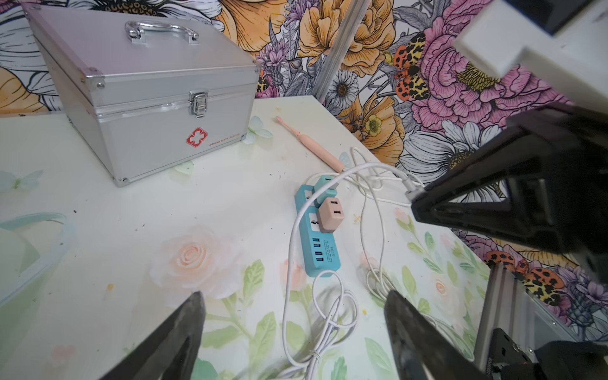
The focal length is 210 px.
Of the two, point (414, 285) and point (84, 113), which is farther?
point (414, 285)

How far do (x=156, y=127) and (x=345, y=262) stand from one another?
36.8 centimetres

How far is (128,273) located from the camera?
26.4 centimetres

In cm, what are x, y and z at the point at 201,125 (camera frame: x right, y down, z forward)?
(-16.5, -9.3, 36.7)

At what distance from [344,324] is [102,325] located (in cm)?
30.1

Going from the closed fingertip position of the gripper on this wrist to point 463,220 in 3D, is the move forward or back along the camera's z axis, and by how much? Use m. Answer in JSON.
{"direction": "forward", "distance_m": 0.061}

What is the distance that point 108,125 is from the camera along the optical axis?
0.254 meters

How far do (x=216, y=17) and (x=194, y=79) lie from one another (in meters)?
0.229

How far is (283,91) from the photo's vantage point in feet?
2.368

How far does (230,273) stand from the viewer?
308 mm

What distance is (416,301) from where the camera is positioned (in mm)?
397

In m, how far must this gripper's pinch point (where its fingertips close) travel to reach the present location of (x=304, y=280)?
0.265

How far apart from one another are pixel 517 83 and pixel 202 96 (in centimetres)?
64.4

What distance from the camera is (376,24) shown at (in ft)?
2.071

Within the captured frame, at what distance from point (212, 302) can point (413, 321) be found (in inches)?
10.65

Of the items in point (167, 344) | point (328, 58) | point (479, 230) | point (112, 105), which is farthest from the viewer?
point (328, 58)

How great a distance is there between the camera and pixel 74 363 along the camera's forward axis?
206mm

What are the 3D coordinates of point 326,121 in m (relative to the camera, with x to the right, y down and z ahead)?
(0.093, -0.192, 0.699)

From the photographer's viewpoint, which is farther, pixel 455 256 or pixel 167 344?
pixel 455 256

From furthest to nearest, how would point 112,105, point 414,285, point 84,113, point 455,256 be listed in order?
point 455,256 > point 414,285 > point 84,113 > point 112,105

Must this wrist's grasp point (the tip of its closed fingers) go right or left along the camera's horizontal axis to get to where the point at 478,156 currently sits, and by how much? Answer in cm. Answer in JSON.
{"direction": "right", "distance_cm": 12.6}

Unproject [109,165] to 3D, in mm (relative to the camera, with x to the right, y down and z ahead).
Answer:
(-267, -24, 302)

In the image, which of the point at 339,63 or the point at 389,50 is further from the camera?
the point at 339,63

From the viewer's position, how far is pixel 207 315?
0.286ft

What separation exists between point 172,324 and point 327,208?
302mm

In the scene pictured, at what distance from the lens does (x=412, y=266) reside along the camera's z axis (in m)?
0.447

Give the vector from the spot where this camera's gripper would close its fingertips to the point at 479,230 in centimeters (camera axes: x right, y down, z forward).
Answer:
(12.9, -2.0, 5.5)
